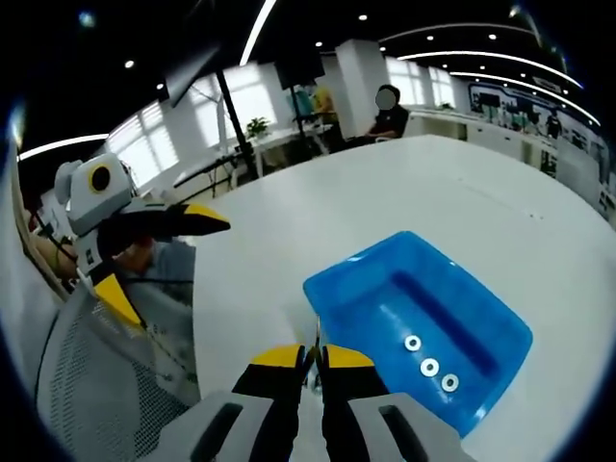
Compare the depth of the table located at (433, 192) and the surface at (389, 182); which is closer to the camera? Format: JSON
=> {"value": "table located at (433, 192)"}
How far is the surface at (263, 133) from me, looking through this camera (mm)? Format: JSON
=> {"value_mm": 2568}
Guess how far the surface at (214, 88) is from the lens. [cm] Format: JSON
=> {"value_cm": 259.6}
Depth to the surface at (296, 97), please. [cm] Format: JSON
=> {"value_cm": 141.8}
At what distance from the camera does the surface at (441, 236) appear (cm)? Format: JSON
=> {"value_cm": 24.9}
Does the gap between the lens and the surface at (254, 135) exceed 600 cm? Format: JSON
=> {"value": false}
